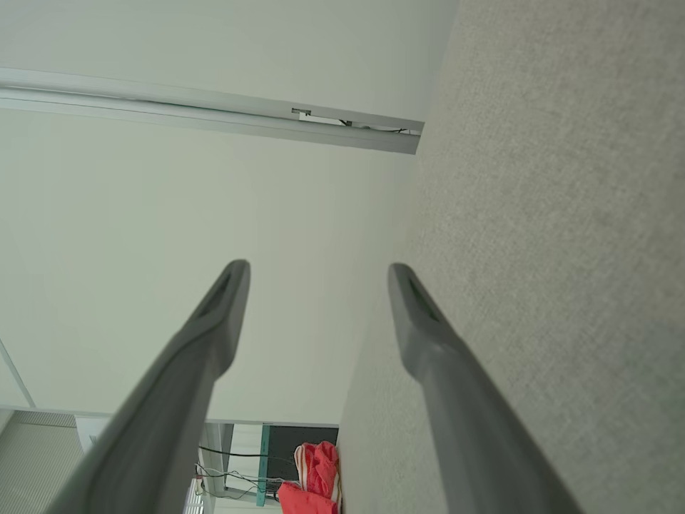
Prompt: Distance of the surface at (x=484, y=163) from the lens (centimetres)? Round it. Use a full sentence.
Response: Along the camera's viewing axis, the surface at (x=484, y=163) is 23 centimetres out.

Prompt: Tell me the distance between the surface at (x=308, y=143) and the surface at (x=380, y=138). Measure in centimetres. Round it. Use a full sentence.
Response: The surface at (x=308, y=143) and the surface at (x=380, y=138) are 14 centimetres apart.

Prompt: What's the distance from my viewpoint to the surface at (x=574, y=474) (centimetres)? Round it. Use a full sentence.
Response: The depth of the surface at (x=574, y=474) is 14 centimetres.

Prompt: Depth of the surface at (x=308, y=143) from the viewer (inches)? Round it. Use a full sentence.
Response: The surface at (x=308, y=143) lies at roughly 26 inches from the camera.

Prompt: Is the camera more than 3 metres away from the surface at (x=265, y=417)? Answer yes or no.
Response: No.

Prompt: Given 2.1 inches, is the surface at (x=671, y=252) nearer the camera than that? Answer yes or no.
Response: No.

